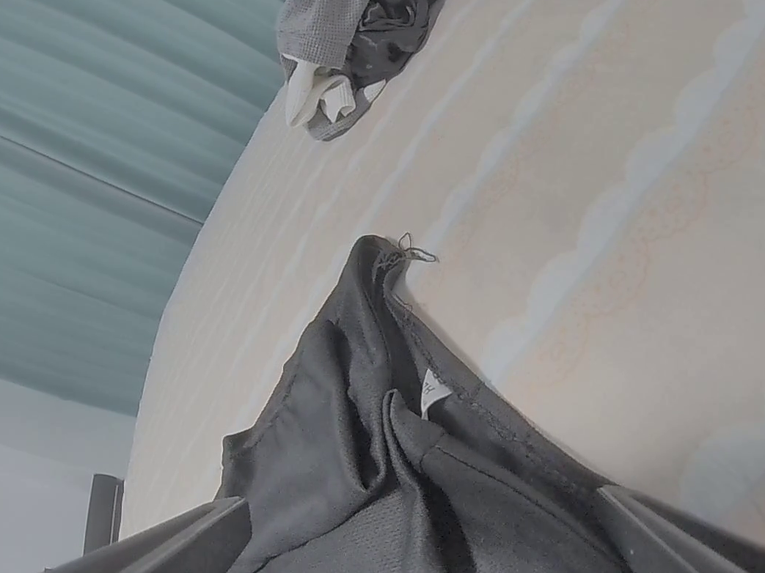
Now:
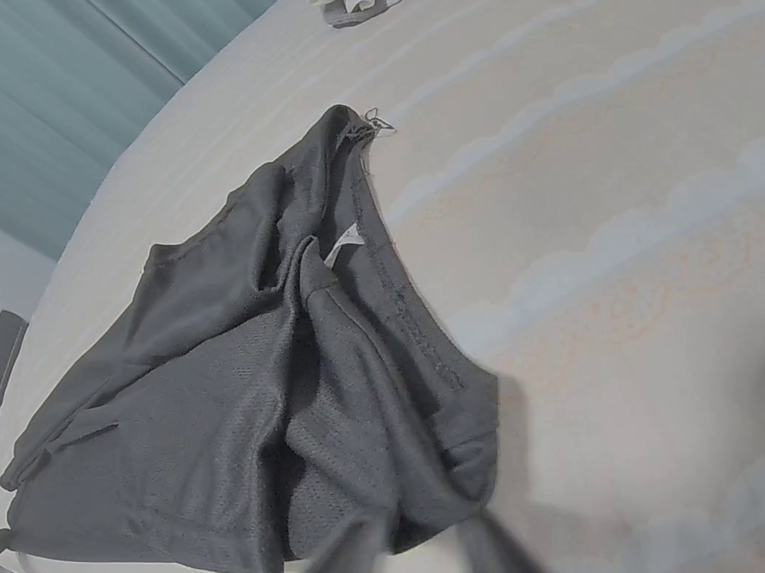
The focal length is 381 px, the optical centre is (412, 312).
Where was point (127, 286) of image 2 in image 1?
[210, 464]
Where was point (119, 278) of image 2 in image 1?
[199, 453]
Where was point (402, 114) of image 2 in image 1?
[442, 238]
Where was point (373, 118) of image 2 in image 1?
[409, 246]
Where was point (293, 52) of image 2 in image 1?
[292, 176]
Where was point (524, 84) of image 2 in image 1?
[580, 166]
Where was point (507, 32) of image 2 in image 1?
[522, 98]
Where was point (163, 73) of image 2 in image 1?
[177, 218]
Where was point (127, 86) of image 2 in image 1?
[149, 240]
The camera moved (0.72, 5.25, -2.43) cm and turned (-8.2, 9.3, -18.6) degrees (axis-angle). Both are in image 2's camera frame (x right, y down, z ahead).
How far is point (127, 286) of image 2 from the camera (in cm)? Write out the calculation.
Match in image 1: (210, 464)
Lens distortion: too large to triangulate
Depth ≈ 34.4 cm
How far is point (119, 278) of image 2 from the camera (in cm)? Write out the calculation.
Match in image 1: (199, 453)
Lens distortion: too large to triangulate
Depth ≈ 37.8 cm
